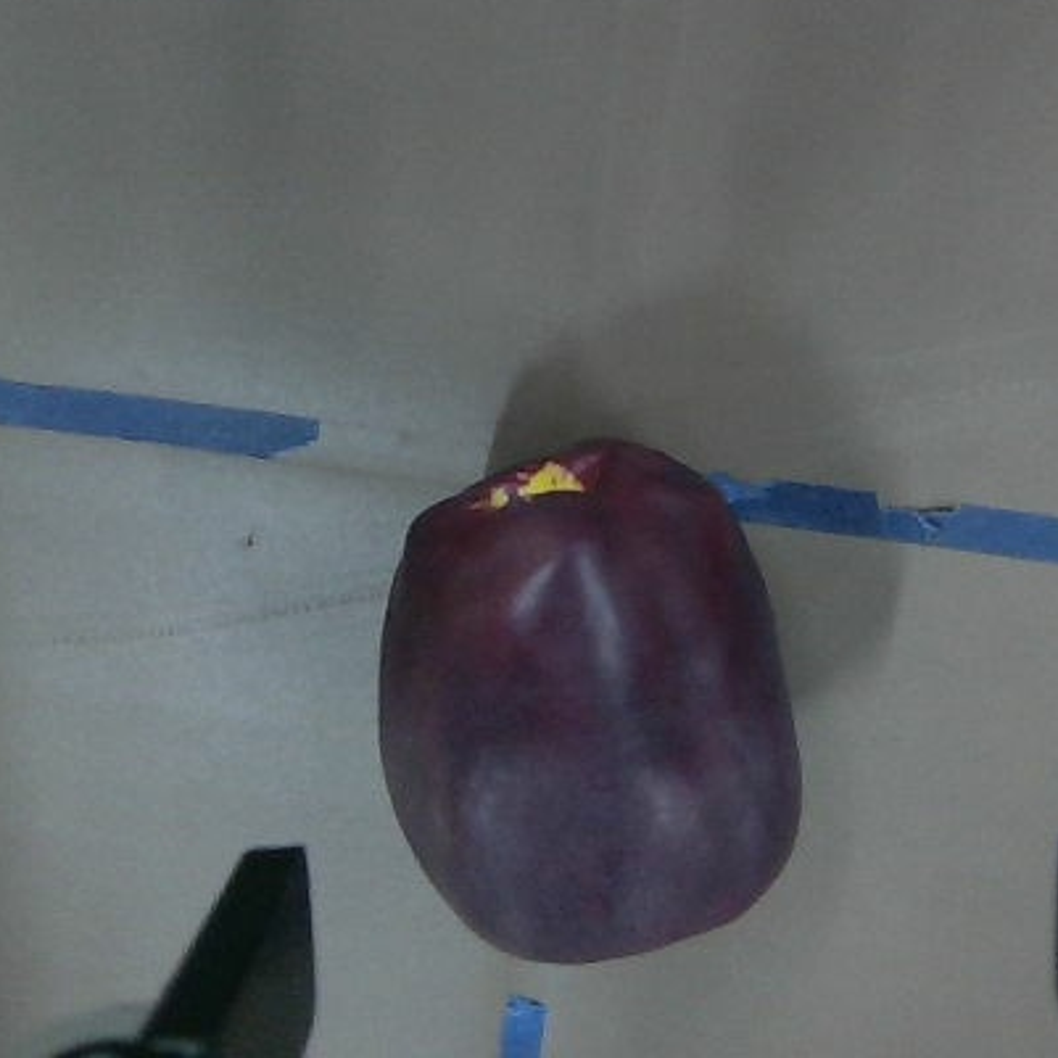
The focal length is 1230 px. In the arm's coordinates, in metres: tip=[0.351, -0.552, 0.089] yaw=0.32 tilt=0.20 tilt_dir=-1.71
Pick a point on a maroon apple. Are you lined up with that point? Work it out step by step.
Maroon apple: pixel (589, 742)
Spot straight below the gripper: (680, 727)
Offset right in the picture ~ -0.014 m
Offset up in the picture ~ -0.002 m
Picture right, in the arm's axes = (cos(yaw), sin(yaw)) = (cos(0.32), sin(0.32)) = (0.949, 0.315)
Picture up, in the arm's axes = (-sin(yaw), cos(yaw)) = (-0.315, 0.949)
Move = offset right * picture right + offset up * picture up = -0.014 * (0.949, 0.315) + (-0.002) * (-0.315, 0.949) = (-0.013, -0.006) m
Target = tip + move = (0.351, -0.552) + (-0.013, -0.006) = (0.338, -0.558) m
Distance to move = sqrt((-0.013)**2 + (-0.006)**2) = 0.014 m
Lined up (within 0.02 m)? 0.014 < 0.02, so yes
